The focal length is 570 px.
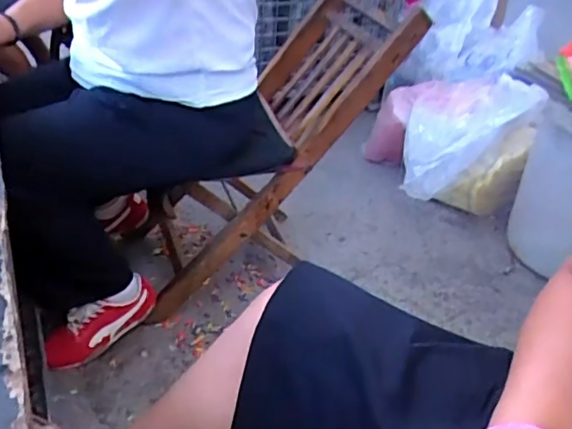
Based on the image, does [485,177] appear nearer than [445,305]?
No

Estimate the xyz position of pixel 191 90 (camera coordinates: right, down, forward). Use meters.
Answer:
(-0.151, -0.199, 0.910)

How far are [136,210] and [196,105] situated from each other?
423 millimetres

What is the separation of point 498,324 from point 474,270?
0.611 feet

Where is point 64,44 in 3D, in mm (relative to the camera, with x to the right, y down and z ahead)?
(-595, -457, 1528)

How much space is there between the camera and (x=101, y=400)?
3.362 feet

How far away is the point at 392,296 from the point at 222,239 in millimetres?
434

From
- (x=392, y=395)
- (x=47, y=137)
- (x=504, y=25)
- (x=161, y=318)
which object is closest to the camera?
(x=392, y=395)

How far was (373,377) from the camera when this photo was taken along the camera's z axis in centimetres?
49.0

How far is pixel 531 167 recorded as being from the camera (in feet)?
4.516

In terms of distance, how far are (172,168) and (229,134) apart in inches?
4.78

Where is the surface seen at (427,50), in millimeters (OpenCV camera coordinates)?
(468, -540, 1875)

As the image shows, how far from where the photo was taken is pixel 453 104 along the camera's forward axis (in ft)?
5.216

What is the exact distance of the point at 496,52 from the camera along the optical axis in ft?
5.803

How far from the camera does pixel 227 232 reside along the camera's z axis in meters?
1.124

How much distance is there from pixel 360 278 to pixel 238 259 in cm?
29.6

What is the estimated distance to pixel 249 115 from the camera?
102.7 cm

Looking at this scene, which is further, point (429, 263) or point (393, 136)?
point (393, 136)

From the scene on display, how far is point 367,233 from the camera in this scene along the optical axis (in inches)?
58.35

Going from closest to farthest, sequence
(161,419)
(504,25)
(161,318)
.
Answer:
(161,419), (161,318), (504,25)

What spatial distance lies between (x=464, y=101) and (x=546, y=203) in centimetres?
38.9

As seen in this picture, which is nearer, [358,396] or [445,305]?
[358,396]

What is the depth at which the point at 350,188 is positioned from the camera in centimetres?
160.2
